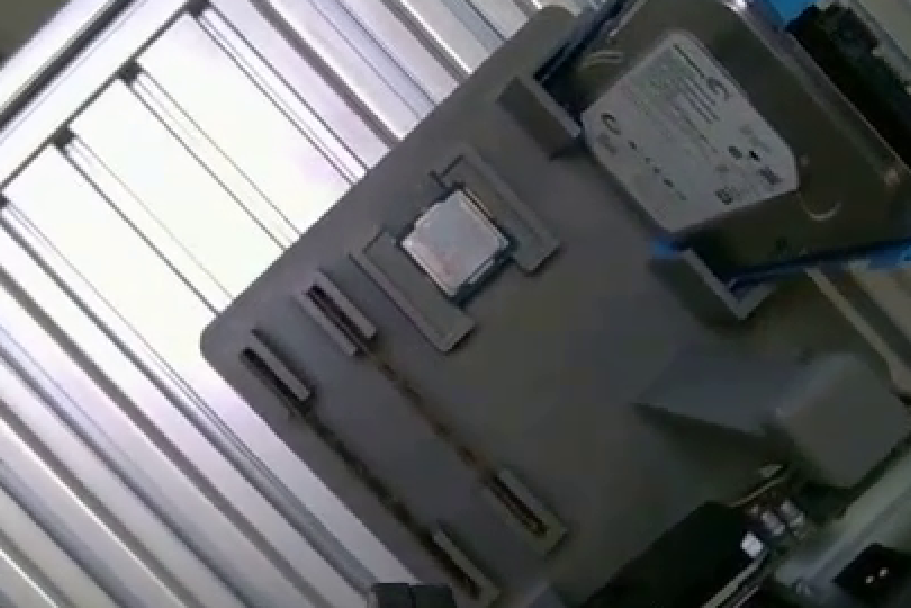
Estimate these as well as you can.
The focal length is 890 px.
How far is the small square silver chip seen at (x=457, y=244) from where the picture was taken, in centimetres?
The camera is 35.3 cm from the small square silver chip seen at (x=457, y=244).
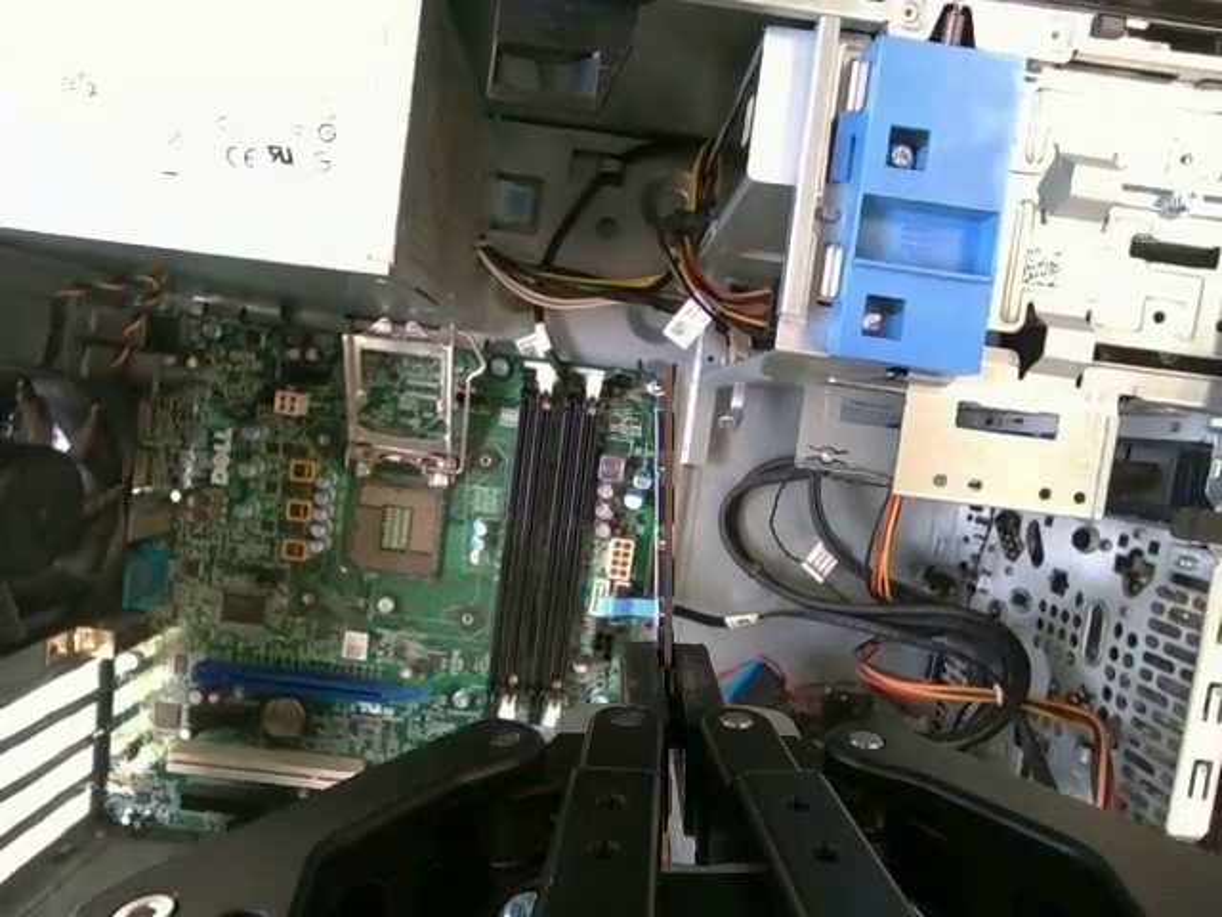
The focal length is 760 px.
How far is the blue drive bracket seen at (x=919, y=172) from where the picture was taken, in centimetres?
The camera is 19.3 cm from the blue drive bracket seen at (x=919, y=172).
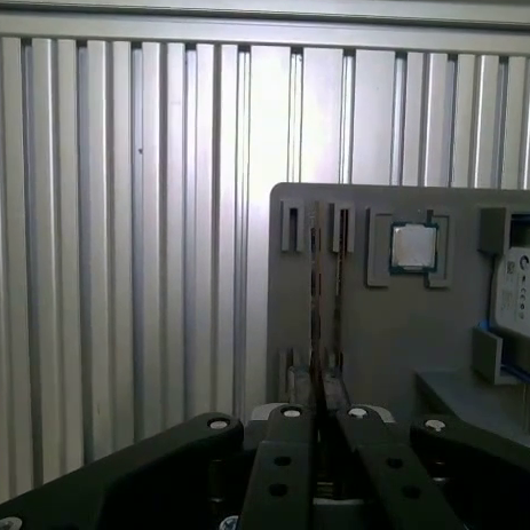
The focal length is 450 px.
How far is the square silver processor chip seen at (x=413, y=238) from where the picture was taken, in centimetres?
The camera is 32.9 cm from the square silver processor chip seen at (x=413, y=238).
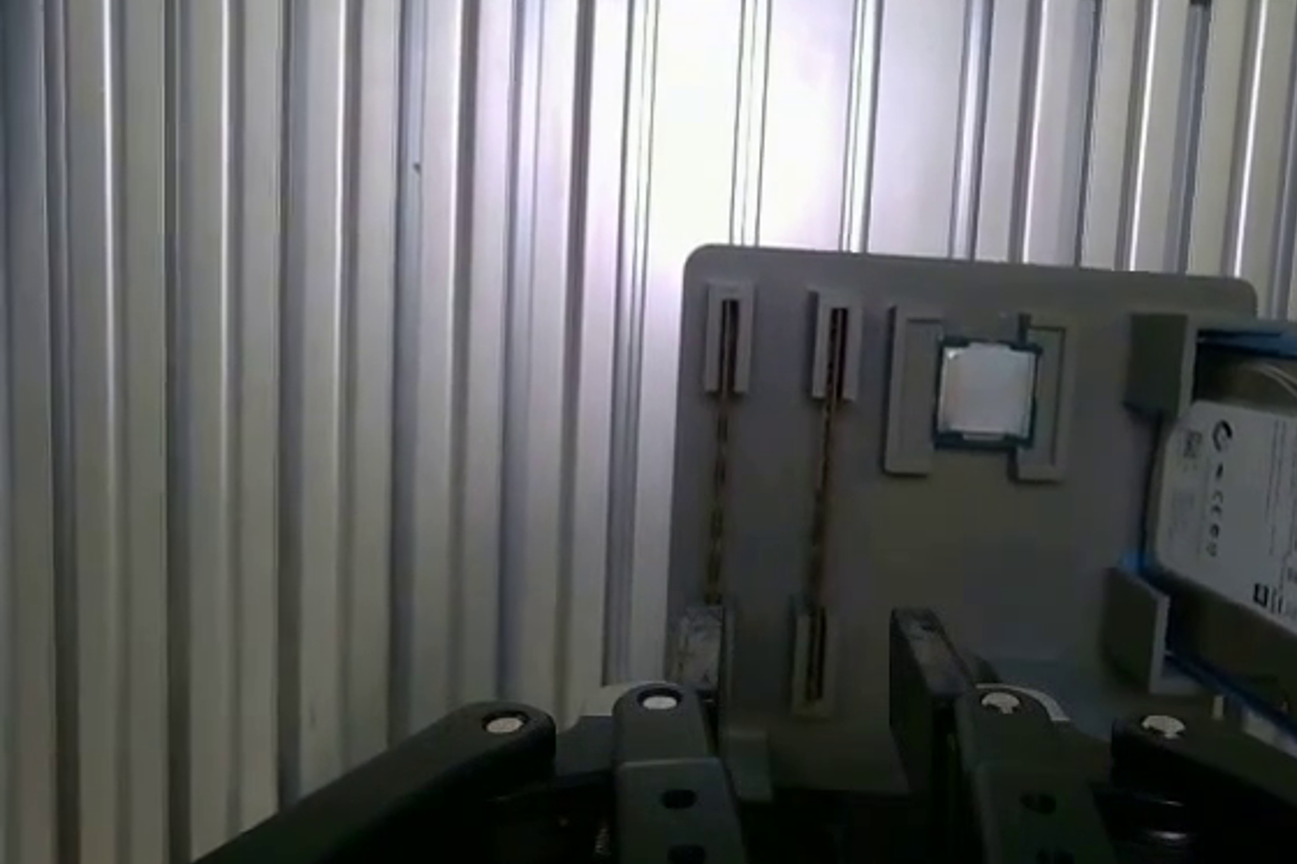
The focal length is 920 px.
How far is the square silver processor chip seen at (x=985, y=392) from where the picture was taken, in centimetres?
The camera is 31.3 cm from the square silver processor chip seen at (x=985, y=392).
